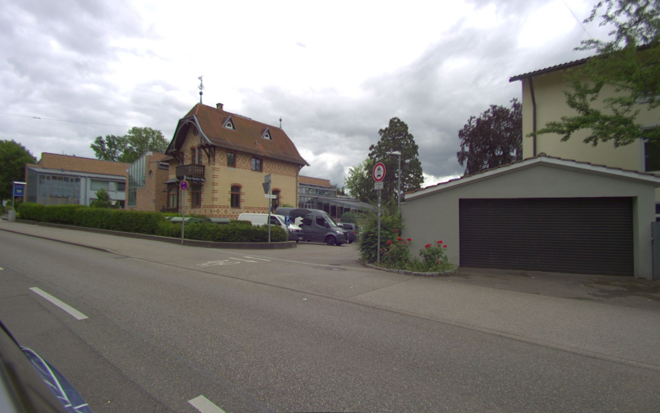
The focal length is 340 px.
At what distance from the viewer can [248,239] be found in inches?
582

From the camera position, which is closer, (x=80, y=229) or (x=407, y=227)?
(x=407, y=227)

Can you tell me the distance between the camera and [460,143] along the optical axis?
5346 centimetres

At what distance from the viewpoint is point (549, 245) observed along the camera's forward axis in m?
9.57

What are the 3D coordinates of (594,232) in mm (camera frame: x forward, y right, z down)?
(9254, 7286, 714)

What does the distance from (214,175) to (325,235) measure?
11371 millimetres

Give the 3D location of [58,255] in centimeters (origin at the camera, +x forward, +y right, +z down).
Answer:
(941, -732, 133)

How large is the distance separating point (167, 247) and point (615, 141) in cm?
1861

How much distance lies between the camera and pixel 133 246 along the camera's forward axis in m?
12.5

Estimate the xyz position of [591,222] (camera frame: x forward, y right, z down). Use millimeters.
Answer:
(9276, 7214, 453)

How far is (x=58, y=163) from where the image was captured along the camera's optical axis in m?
54.0

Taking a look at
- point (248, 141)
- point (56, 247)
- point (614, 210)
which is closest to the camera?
point (614, 210)

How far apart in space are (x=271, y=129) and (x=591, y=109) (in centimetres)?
2971

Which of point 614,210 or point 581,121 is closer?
point 614,210

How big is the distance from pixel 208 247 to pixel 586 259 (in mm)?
11965

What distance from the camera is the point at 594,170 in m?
9.07

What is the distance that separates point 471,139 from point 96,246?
4752cm

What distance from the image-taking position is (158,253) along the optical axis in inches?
434

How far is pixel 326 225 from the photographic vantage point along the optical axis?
80.8 feet

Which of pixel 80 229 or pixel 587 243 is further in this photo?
pixel 80 229

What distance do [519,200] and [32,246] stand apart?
15087 mm

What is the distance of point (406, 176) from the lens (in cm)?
7329

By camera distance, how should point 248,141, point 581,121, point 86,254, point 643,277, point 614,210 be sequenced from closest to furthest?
point 643,277 < point 614,210 < point 86,254 < point 581,121 < point 248,141
